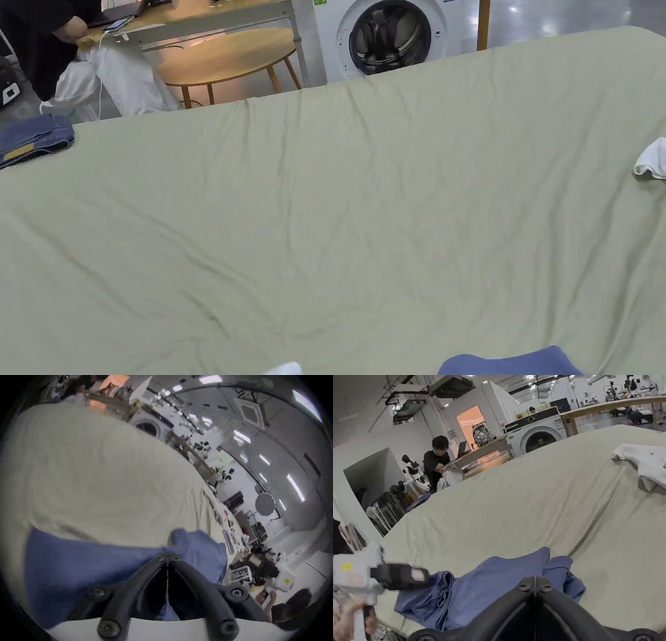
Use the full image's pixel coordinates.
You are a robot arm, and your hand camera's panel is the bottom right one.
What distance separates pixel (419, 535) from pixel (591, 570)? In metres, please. Approximately 0.717 metres
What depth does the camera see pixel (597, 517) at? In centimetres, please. Approximately 26.9 centimetres
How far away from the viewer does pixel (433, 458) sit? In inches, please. Approximately 76.4 inches
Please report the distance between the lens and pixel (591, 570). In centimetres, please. Approximately 19.3 centimetres
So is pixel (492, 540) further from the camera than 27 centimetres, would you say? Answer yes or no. Yes
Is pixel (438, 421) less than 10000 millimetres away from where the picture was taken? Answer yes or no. Yes
